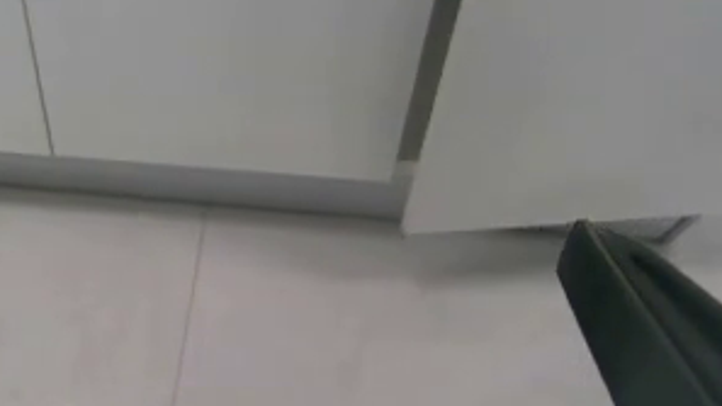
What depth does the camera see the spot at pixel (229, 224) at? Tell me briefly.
Roughly 0.968m.
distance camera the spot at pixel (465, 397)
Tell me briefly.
Depth: 0.840m.
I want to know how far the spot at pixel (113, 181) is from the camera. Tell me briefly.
Maybe 0.951m.
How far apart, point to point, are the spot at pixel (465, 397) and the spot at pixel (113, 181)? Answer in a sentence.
It's about 0.482m.
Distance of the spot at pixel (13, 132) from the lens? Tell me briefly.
Somewhere near 0.842m.
